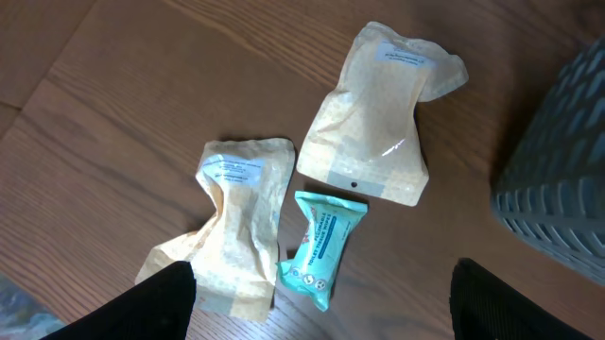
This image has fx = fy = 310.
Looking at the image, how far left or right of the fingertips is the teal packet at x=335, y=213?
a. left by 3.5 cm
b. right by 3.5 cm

b

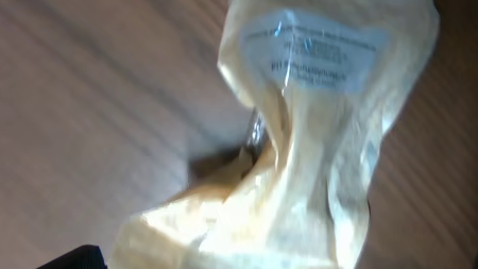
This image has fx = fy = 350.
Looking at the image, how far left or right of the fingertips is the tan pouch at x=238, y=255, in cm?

left by 1.8 cm

